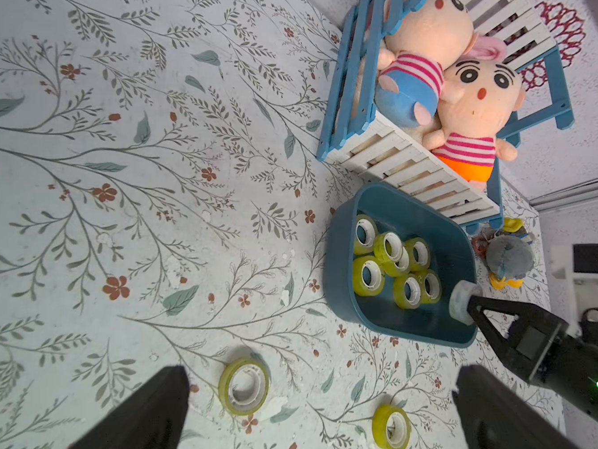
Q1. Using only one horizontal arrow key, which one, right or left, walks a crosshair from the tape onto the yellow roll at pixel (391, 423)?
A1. right

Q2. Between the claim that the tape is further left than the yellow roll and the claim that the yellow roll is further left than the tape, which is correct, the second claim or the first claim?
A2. the first claim

